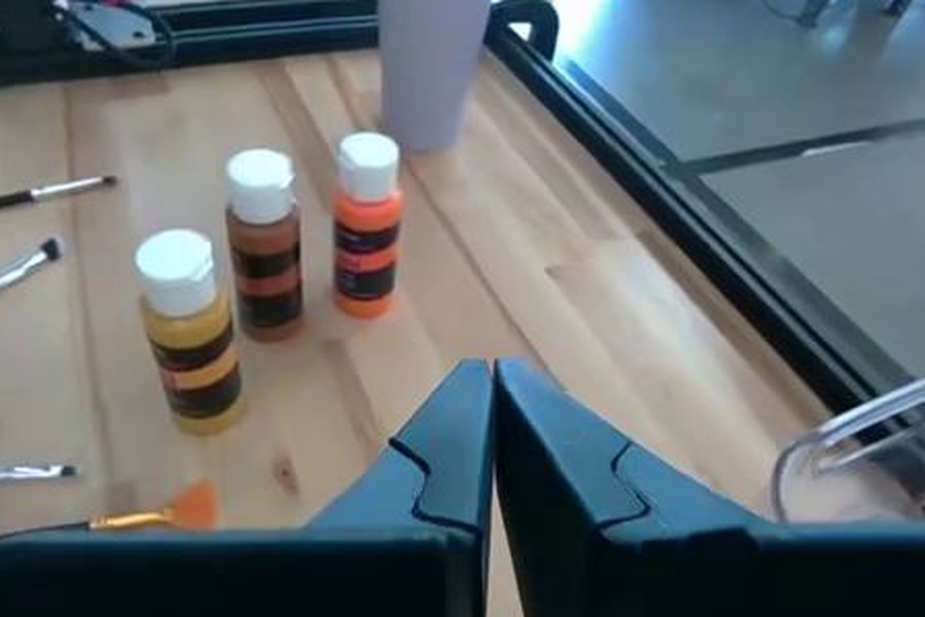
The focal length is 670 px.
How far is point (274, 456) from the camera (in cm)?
30.2
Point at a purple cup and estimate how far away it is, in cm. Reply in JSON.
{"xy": [433, 1], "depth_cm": 40.3}
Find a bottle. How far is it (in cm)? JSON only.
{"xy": [185, 307], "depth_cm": 25.1}
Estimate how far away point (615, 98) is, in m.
2.264
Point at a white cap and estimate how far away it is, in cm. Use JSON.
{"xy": [176, 255], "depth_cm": 24.7}
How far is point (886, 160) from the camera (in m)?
2.177
